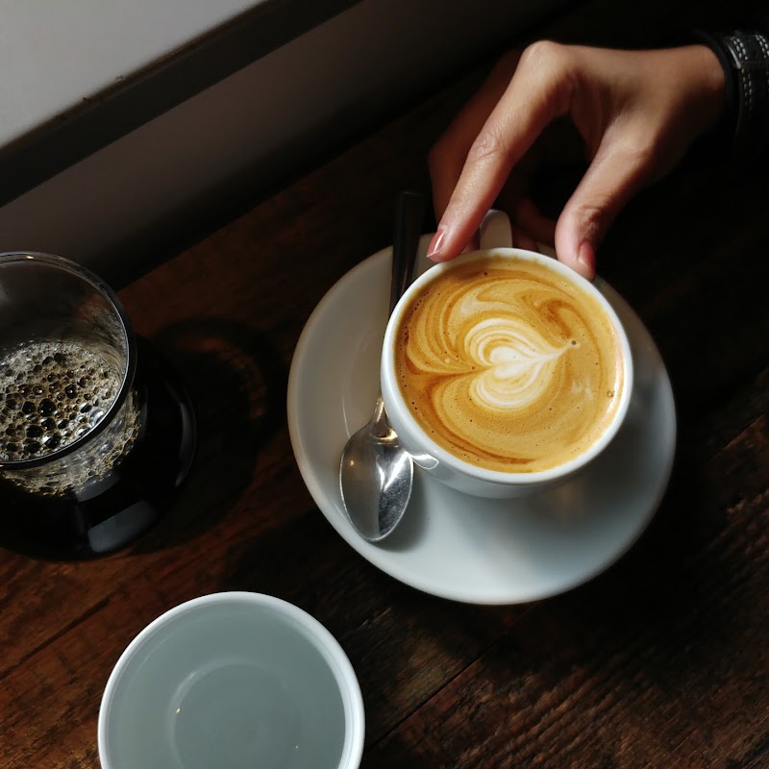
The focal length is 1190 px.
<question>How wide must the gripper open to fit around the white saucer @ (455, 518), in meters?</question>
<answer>The real-world width of the white saucer @ (455, 518) is close to 0.150 meters.</answer>
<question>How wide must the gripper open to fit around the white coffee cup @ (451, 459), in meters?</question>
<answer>The real-world width of the white coffee cup @ (451, 459) is close to 0.093 meters.</answer>
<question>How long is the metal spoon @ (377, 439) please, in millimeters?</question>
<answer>In the real world, the longest dimension of the metal spoon @ (377, 439) is about 139 millimeters.</answer>
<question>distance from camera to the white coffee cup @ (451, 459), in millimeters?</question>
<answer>Along the camera's viewing axis, the white coffee cup @ (451, 459) is 432 millimeters out.</answer>
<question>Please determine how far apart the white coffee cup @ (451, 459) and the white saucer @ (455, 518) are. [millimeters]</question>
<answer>Taking depth into account, the white coffee cup @ (451, 459) and the white saucer @ (455, 518) are 46 millimeters apart.</answer>
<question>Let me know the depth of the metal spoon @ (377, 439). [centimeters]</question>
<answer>Along the camera's viewing axis, the metal spoon @ (377, 439) is 47.7 centimeters out.</answer>
